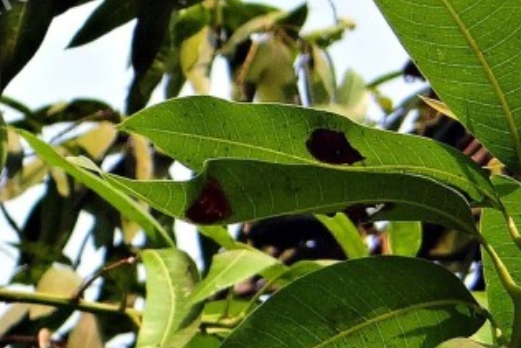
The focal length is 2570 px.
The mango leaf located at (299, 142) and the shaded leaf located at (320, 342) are 3 inches apart.
